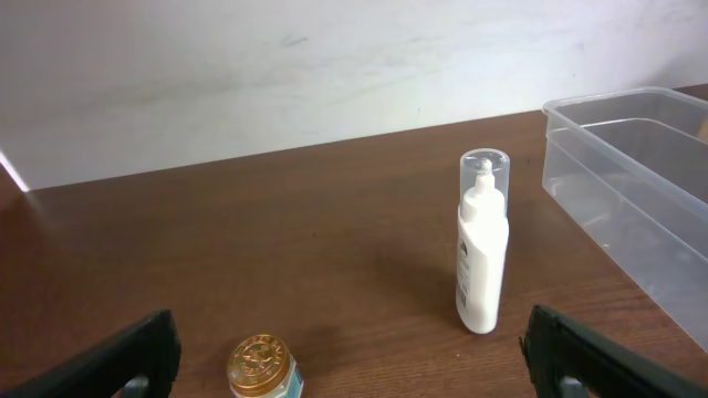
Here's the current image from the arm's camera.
- Looking at the picture, what's the actual width of the bottle at column 482, row 224?
- 0.030 metres
- Which is nearest the camera out of the container at column 625, row 166 and the jar?
- the jar
- Let me know the depth of the bottle at column 482, row 224.
- 0.225 metres
